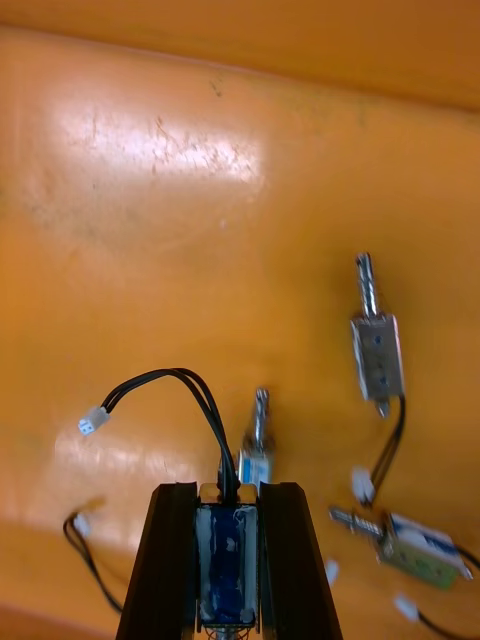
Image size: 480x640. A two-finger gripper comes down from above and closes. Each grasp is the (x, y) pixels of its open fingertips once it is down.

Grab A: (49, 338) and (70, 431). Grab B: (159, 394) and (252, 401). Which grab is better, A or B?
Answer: B

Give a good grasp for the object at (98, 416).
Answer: [[55, 441], [236, 363]]

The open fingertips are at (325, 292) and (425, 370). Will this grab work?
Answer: Yes

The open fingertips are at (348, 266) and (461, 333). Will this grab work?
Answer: No

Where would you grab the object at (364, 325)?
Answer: [[320, 342], [422, 328]]

